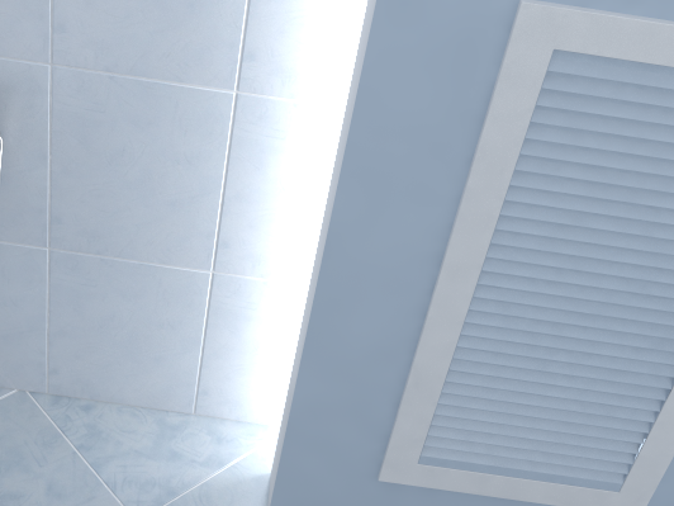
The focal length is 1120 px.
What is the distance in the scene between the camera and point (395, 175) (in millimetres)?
1349

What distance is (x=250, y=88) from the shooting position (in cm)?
150

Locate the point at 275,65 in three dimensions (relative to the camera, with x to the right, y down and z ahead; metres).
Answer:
(-0.08, -0.25, 1.48)

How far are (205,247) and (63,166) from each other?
0.25 m

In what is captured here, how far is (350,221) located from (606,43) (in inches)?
14.8

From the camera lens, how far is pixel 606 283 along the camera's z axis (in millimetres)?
1445

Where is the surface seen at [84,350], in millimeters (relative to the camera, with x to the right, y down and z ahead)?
(-417, 161, 1847)

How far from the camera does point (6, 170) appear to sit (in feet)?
5.27

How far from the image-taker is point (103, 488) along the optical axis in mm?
1800

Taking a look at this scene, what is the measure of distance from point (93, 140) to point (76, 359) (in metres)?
0.46

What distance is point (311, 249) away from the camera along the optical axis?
169cm

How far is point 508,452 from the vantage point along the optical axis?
5.46 feet

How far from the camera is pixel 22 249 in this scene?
1705mm

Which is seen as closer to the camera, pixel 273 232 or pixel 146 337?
pixel 273 232

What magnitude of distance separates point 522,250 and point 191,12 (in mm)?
519

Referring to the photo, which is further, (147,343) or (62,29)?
(147,343)

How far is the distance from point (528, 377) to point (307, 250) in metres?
0.37

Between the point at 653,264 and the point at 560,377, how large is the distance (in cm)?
23

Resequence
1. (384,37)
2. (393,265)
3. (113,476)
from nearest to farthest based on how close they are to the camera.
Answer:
(384,37) < (393,265) < (113,476)

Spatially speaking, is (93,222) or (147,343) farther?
(147,343)

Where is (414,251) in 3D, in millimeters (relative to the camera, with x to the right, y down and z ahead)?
(98, -2, 1426)

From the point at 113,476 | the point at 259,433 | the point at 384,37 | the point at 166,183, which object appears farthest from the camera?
the point at 259,433

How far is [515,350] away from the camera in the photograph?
1.53 metres
